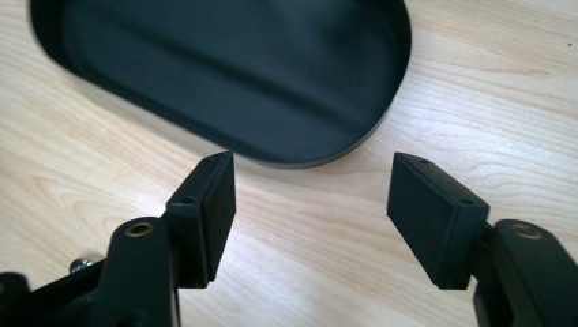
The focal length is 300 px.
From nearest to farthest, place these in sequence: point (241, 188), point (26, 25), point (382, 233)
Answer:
point (382, 233), point (241, 188), point (26, 25)

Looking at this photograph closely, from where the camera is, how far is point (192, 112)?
0.23 metres

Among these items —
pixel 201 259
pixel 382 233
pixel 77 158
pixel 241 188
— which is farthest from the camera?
pixel 77 158

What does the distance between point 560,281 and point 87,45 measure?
1.054ft

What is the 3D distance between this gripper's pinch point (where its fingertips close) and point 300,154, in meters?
0.10

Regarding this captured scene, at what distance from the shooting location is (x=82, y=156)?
23.9 cm

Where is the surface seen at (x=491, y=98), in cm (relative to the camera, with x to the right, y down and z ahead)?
(13.4, -4.2, 19.4)

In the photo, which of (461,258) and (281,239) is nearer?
(461,258)

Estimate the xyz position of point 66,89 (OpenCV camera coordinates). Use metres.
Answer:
(-0.190, -0.063, 0.251)

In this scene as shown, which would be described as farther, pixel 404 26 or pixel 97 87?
pixel 97 87

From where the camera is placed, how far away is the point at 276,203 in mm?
207

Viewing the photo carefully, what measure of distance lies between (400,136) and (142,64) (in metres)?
0.21

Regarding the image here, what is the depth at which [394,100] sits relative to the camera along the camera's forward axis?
20.3 centimetres

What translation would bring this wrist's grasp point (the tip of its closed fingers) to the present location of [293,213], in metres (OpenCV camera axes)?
(-0.005, 0.028, 0.092)

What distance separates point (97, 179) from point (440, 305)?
26.2cm

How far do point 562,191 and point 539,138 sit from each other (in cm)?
3.5

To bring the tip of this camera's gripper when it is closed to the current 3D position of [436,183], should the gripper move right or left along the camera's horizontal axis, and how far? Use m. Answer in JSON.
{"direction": "right", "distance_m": 0.032}

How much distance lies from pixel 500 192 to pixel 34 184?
348 mm

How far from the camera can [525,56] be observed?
0.19 meters

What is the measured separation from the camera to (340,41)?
0.706 ft

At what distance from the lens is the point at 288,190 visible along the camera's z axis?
0.679 feet

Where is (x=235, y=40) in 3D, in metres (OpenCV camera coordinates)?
(-0.041, -0.095, 0.228)

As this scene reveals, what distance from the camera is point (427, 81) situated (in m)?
0.20

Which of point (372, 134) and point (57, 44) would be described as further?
point (57, 44)

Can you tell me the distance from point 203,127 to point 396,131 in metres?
0.14

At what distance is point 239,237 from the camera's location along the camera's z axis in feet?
0.68

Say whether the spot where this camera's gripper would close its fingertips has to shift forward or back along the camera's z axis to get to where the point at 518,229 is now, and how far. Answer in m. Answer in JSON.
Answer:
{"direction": "back", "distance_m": 0.045}
